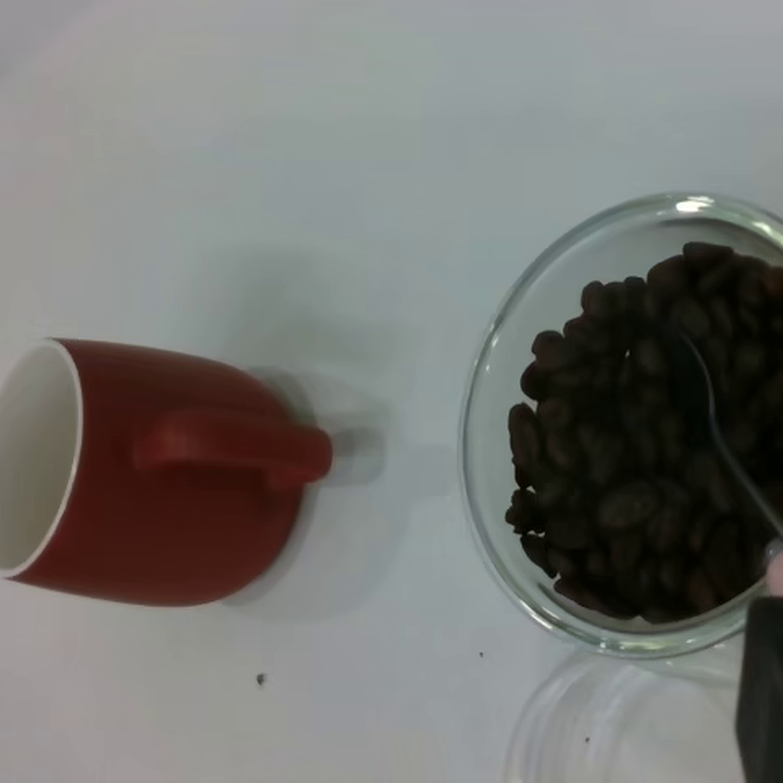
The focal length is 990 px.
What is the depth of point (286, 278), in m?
0.399
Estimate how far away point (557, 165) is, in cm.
31.5
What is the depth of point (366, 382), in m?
0.354
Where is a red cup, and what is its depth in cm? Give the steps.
Position in the image: (145, 472)
Opposite edges: (130, 601), (171, 353)
Apparent span = √((171 - 130)² + (601 - 353)²) = 251 px
Physical span ≈ 8.5 cm
Distance from the camera = focal length × physical span / apparent span = 990 × 8.5 / 251 = 33.5 cm
